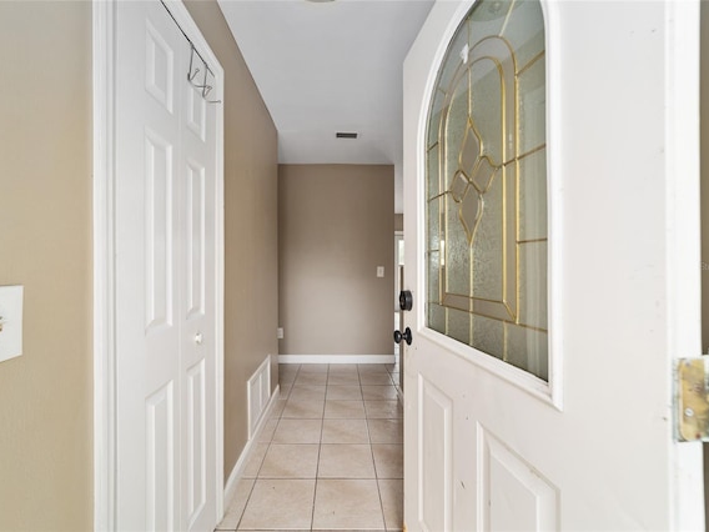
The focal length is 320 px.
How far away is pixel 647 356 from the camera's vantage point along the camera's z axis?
41 centimetres

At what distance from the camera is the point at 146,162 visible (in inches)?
34.9

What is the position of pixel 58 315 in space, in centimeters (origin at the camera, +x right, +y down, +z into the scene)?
(-59, 10, 63)

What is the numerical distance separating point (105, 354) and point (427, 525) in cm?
106

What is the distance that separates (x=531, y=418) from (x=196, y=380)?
1148 mm

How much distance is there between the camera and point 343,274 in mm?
4115

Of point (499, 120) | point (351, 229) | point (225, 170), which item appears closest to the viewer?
point (499, 120)

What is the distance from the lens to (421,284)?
1105 millimetres

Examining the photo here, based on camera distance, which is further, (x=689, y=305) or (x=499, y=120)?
(x=499, y=120)

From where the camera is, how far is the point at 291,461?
1.92 meters

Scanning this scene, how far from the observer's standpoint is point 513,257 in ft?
2.42

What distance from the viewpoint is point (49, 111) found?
1.96 ft

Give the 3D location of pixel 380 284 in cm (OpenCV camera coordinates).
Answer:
(32, 23, 412)

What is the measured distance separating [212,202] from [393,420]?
2042mm

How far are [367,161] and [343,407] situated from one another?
2.76 metres

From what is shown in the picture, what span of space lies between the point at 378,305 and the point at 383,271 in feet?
1.42

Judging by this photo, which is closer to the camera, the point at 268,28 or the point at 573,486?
the point at 573,486

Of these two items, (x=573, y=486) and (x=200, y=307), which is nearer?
(x=573, y=486)

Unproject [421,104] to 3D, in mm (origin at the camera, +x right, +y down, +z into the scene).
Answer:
(223, -543, 1093)

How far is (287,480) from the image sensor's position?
1.75 metres

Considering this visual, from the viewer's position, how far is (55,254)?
619mm

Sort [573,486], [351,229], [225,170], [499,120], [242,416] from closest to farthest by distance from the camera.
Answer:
[573,486], [499,120], [225,170], [242,416], [351,229]

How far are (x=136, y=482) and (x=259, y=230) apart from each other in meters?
1.63
